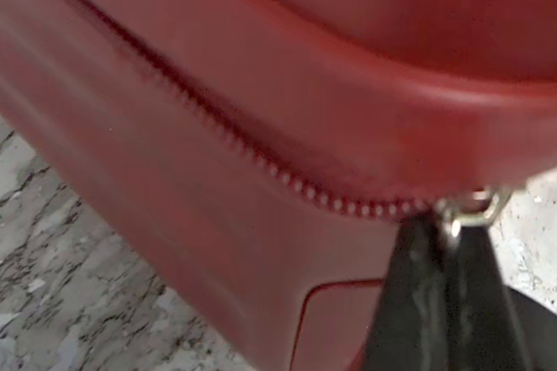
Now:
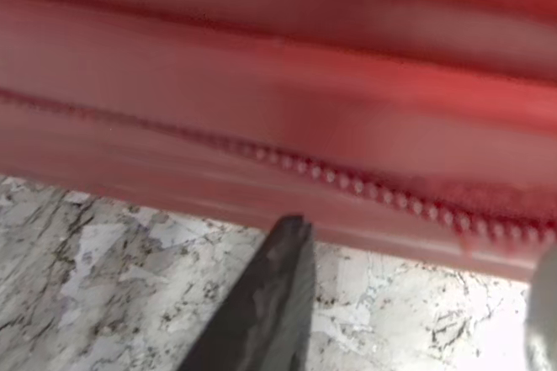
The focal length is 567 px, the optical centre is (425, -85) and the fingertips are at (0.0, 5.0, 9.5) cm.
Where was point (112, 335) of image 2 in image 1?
[189, 350]
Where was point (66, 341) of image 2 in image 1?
[153, 345]
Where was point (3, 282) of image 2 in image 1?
[115, 281]
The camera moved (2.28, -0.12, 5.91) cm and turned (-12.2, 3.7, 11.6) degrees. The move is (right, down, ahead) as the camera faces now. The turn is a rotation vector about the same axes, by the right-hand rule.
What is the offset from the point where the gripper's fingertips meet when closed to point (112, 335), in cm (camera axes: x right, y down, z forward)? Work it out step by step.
Same point in image 1: (189, 350)
Lens distortion: small
With the camera's turn undone = (189, 350) rotated by (12.2, -3.7, -11.6) degrees = (251, 226)
Parallax in x = 251 − 112 = 139 px
Pixels from centre = 251 − 425 = -174 px
Depth = (focal length × move right − pixels from centre × move ahead) ÷ parallax = (567 × 2.28 − (-174) × 5.91) ÷ 139 = (1292.76 − (-1028.34)) ÷ 139 = 2321.1 ÷ 139 = 16.7 cm
Right of the camera ≈ -9.3 cm
Down from the camera ≈ 11.6 cm
Offset = (right, down, depth) − fingertips = (-9.3, 11.6, 16.7) − (0.0, 5.0, 9.5) = (-9.3, 6.6, 7.2) cm
Would closing now pinch that exact spot? no
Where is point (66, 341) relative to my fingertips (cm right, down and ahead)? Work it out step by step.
Same point in image 1: (153, 345)
Lens distortion: small
With the camera's turn undone = (153, 345) rotated by (12.2, -3.7, -11.6) degrees = (218, 230)
Parallax in x = 218 − 66 = 152 px
Pixels from centre = 218 − 425 = -207 px
Depth = (focal length × move right − pixels from centre × move ahead) ÷ parallax = (567 × 2.28 − (-207) × 5.91) ÷ 152 = (1292.76 − (-1223.37)) ÷ 152 = 2516.13 ÷ 152 = 16.6 cm
Right of the camera ≈ -10.6 cm
Down from the camera ≈ 11.7 cm
Offset = (right, down, depth) − fingertips = (-10.6, 11.7, 16.6) − (0.0, 5.0, 9.5) = (-10.6, 6.7, 7.1) cm
Would closing now pinch that exact spot? no
